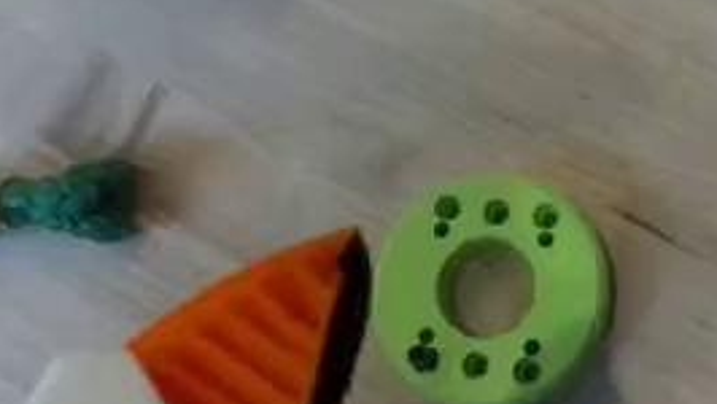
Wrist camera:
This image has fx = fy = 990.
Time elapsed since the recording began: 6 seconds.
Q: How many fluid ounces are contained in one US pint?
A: 16 US fluid ounces
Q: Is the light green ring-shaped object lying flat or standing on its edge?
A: Lying flat
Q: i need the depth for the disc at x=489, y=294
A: 14.8 inches.
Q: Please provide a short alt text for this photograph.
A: A light green ring with several small holes rests on a pale surface near a gripper finger.
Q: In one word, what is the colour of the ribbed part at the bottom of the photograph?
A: Orange
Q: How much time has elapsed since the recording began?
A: 6 seconds have elapsed since the recording began.
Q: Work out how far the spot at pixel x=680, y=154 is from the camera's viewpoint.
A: 14.4 inches.
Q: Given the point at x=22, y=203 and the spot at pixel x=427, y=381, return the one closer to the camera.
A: The spot at pixel x=427, y=381.
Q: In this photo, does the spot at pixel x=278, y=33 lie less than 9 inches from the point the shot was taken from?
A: No.
